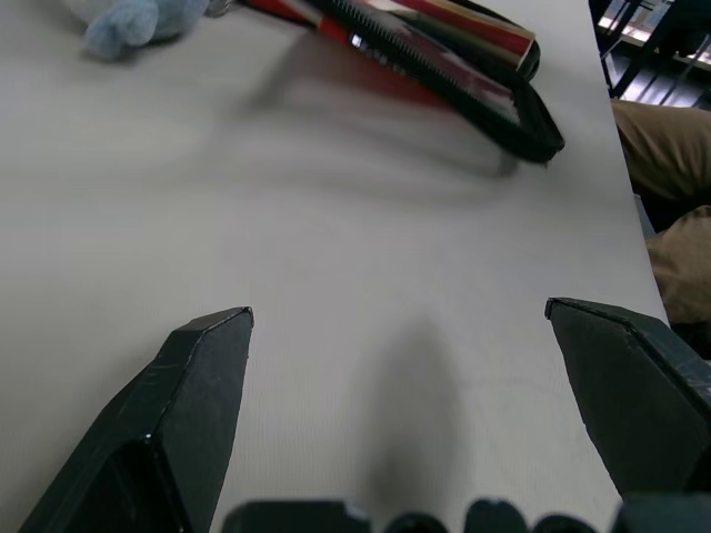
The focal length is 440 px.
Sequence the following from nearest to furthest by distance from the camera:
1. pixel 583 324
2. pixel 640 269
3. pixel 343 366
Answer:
pixel 583 324 < pixel 343 366 < pixel 640 269

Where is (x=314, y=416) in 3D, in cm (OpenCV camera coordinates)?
(-1.1, 3.9, 11.3)

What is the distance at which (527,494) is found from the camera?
0.371 feet

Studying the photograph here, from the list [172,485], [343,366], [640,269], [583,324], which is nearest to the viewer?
[172,485]

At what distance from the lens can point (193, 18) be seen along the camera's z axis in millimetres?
220

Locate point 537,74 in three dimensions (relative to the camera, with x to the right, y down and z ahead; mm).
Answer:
(124, -132, 297)

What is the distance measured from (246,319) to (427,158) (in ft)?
0.438

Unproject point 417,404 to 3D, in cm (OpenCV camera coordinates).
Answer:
(1.7, 3.8, 12.3)

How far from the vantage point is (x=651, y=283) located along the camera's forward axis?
18.5 centimetres

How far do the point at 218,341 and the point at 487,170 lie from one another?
0.164 m

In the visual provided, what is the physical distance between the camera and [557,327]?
102 millimetres

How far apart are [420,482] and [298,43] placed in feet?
0.752

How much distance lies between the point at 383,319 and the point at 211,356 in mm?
69

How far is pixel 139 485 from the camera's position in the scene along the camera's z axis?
2.37 inches

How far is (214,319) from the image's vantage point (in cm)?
8.7

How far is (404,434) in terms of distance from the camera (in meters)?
0.116

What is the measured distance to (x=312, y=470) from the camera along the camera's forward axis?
105 mm

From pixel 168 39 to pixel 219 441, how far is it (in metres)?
0.208

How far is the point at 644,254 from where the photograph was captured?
0.641 feet

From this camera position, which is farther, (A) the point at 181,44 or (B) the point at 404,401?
(A) the point at 181,44

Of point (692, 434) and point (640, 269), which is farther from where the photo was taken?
point (640, 269)

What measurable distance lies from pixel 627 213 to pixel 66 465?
23.7 cm

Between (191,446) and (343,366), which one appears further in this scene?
(343,366)
